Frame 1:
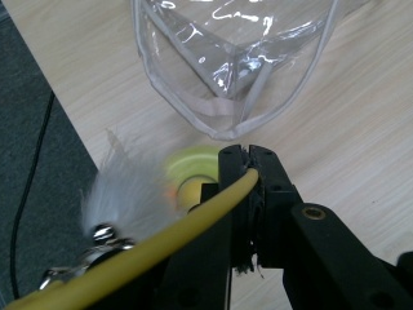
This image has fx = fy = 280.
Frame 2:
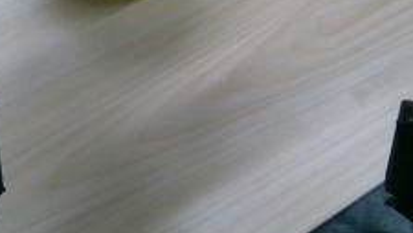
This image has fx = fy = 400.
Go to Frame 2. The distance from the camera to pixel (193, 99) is 17.1 cm.
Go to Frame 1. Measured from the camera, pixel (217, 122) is 23.4 cm away.
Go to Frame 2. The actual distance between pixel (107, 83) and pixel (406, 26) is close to 14.6 cm.
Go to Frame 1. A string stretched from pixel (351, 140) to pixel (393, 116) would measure 5.9 cm.
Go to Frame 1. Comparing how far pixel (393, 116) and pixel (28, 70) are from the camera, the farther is pixel (28, 70).
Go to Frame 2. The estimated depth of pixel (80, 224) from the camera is 15.5 cm.
